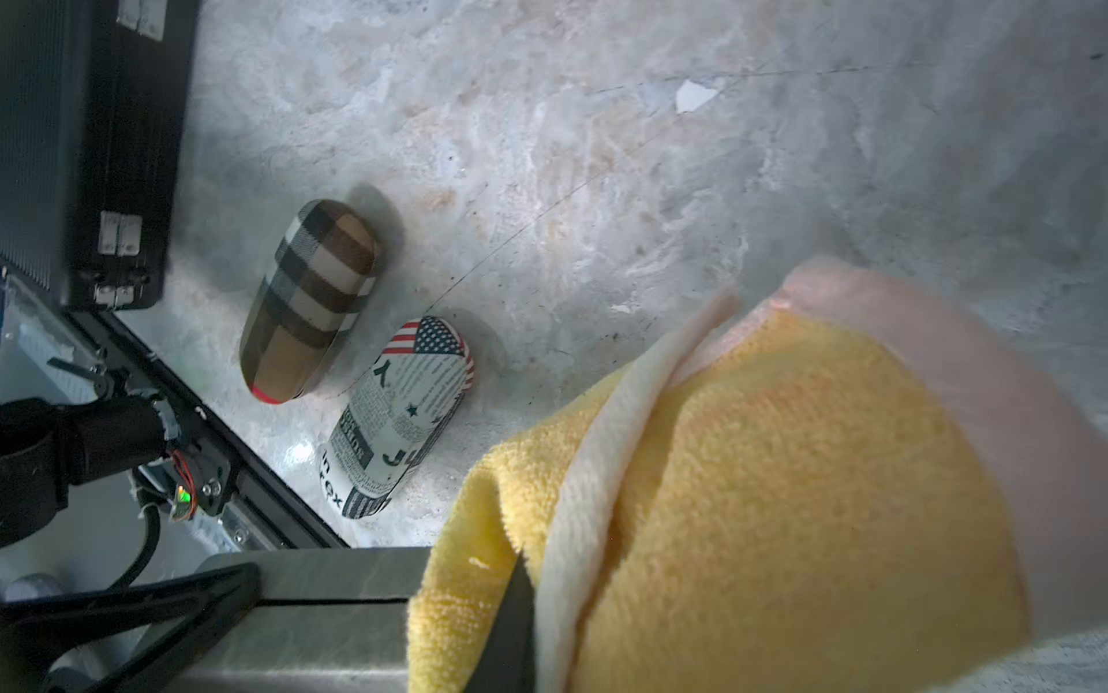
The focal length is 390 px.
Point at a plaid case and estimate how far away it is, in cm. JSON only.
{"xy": [313, 292], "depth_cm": 26.4}
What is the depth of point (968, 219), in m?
0.183
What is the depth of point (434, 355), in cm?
24.6
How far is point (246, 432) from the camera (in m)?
0.360
